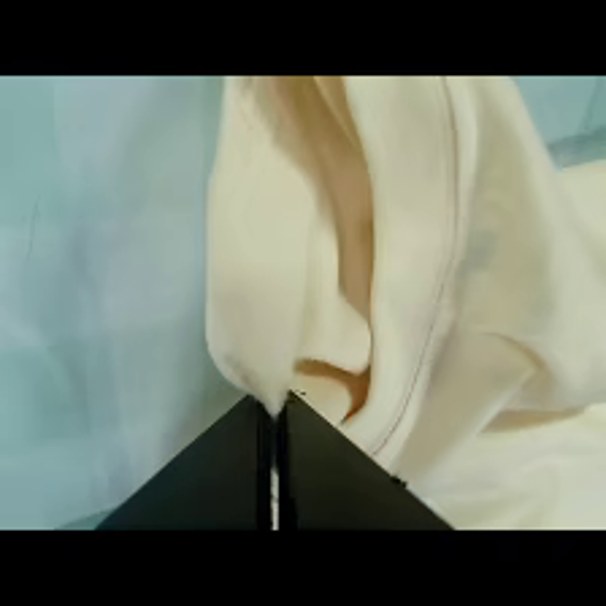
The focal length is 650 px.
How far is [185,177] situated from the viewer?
7.59 inches

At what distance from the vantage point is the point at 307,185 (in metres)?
0.211

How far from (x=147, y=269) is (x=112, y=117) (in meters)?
0.048

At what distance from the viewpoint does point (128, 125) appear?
17.9 centimetres

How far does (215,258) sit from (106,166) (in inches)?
1.80

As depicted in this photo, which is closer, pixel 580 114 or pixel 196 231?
pixel 196 231

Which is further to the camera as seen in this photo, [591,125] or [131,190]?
[591,125]

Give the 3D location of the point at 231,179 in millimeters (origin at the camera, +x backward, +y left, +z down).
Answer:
(-200, 16, -41)

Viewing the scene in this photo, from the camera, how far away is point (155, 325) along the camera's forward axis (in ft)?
0.703

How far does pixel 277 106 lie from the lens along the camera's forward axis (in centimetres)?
19.5

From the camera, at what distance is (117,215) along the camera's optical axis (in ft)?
0.623

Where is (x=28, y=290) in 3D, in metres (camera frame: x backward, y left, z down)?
(-0.190, 0.074, -0.007)

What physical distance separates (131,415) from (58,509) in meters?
0.046

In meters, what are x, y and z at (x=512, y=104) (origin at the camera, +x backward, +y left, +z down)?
(-0.223, -0.079, -0.072)

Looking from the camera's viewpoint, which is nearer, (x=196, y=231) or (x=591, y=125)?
(x=196, y=231)

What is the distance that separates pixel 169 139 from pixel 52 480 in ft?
0.413

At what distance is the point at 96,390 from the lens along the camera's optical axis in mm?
217

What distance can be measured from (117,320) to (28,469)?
0.205 feet

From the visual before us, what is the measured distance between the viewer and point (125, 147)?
0.181 metres

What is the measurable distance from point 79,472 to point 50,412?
0.030 meters

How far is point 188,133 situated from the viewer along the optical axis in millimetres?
187
